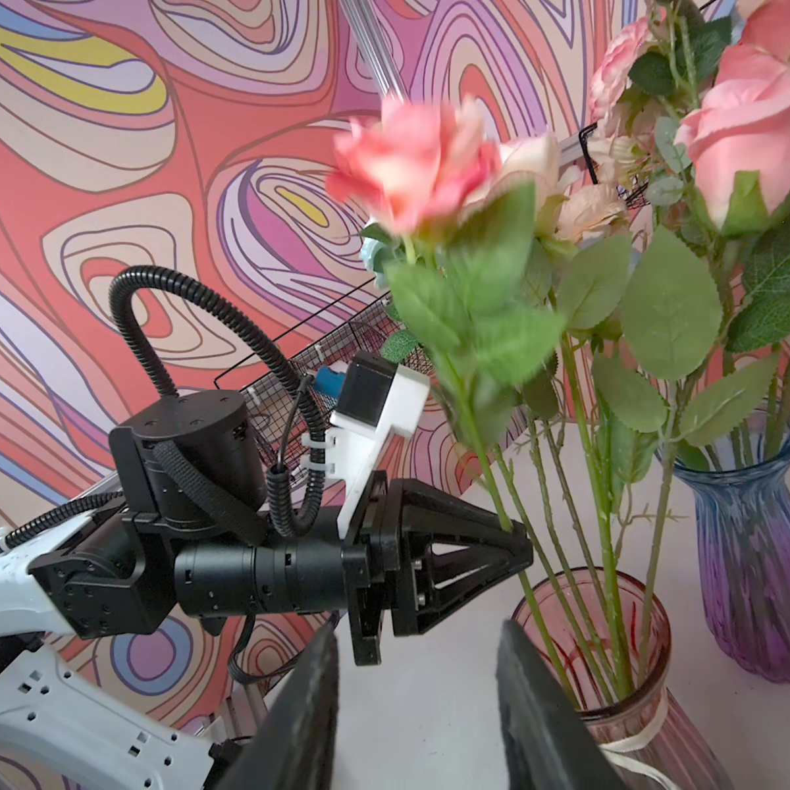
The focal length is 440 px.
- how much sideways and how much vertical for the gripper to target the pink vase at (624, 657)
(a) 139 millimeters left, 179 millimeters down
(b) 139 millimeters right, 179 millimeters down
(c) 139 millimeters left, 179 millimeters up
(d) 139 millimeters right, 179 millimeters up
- b
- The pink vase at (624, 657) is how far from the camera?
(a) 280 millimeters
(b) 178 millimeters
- a
